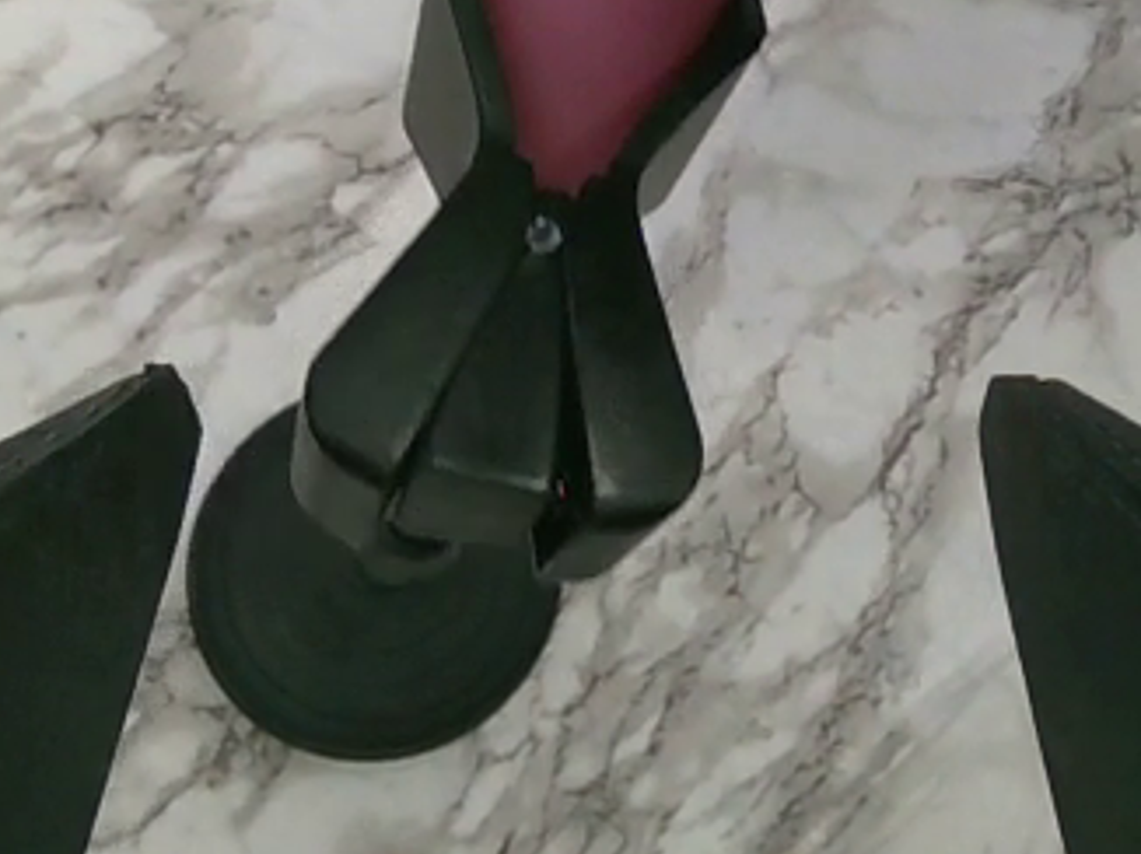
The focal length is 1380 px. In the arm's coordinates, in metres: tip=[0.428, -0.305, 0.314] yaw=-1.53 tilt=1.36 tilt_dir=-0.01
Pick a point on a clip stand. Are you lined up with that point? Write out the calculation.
Clip stand: at (491, 435)
Going straight down, the gripper lands at: (594, 416)
Offset right in the image ~ -0.011 m
Offset up in the image ~ -0.006 m
Image right, in the arm's axes = (cos(yaw), sin(yaw)) = (cos(-1.53), sin(-1.53)) = (0.041, -0.999)
Image up, in the arm's axes = (-sin(yaw), cos(yaw)) = (0.999, 0.041)
Move = offset right * image right + offset up * image up = -0.011 * (0.041, -0.999) + (-0.006) * (0.999, 0.041) = (-0.006, 0.011) m
New position = tip + move = (0.428, -0.305) + (-0.006, 0.011) = (0.422, -0.294) m
Distance to move = sqrt((-0.006)**2 + 0.011**2) = 0.013 m
Lined up (within 0.02 m)? 0.013 < 0.02, so yes
